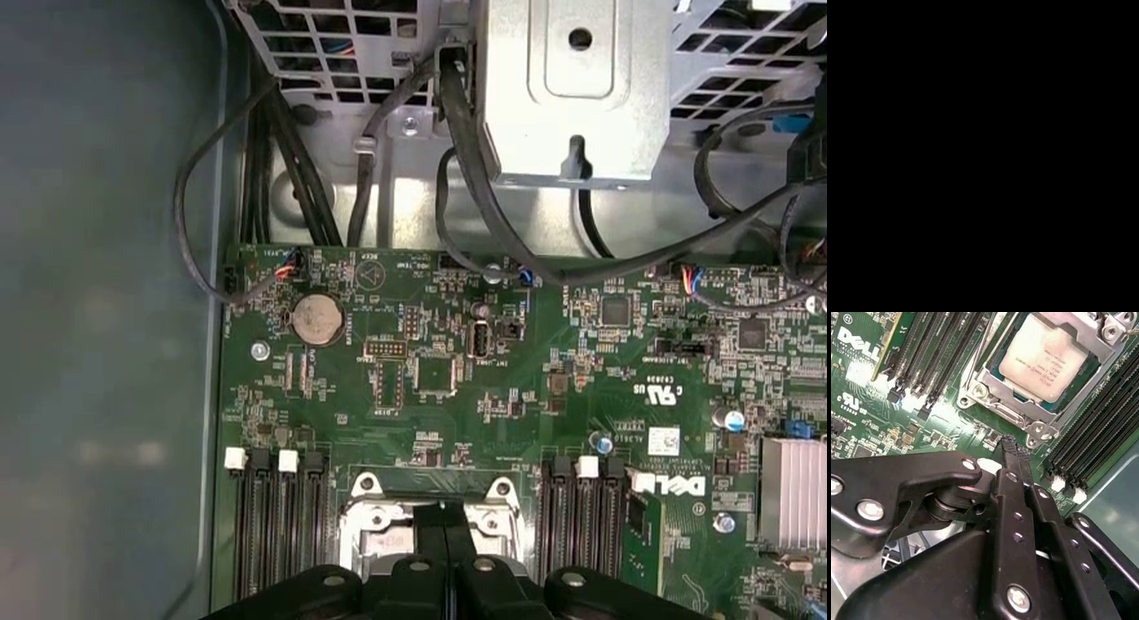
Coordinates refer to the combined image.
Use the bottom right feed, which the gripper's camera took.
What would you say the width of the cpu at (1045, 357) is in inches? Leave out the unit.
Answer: 1.7
